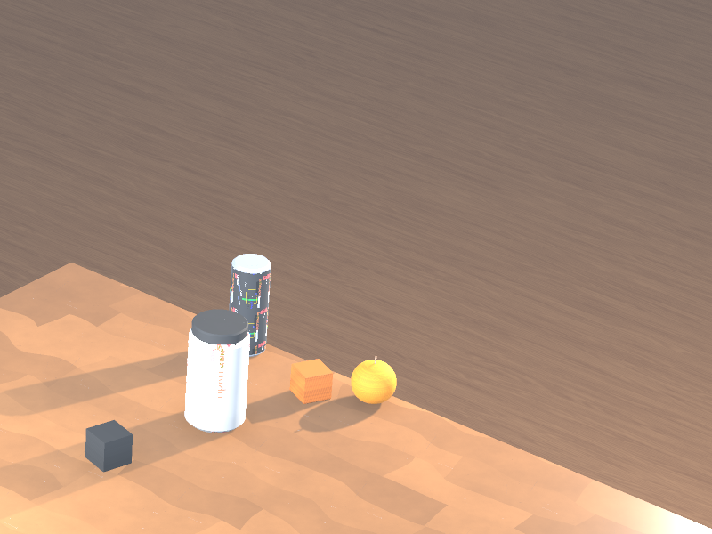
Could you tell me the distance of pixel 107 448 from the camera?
339.0cm

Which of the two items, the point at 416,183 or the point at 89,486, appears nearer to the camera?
the point at 89,486

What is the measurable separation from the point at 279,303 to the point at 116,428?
2404 mm

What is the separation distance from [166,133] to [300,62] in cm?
58.5

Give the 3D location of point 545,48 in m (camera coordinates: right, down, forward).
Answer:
(0.499, -0.577, 7.204)

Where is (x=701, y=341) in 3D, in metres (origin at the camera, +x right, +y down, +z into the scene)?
(0.735, 0.158, 5.798)

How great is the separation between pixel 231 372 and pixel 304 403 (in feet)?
0.522

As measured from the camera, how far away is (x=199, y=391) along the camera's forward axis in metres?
3.480

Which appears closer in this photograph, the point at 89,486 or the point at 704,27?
the point at 89,486

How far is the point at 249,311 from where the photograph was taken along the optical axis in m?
3.658

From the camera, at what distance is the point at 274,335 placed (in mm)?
5686

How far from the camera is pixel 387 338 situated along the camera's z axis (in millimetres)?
5708

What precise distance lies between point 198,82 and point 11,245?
3.379ft

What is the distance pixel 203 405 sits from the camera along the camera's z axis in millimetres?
3486

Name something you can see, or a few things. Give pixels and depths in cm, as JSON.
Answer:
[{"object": "can", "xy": [252, 296], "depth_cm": 364.8}]

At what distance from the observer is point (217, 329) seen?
3453 millimetres

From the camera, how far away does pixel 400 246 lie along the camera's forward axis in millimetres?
6099

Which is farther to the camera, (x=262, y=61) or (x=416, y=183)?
(x=262, y=61)
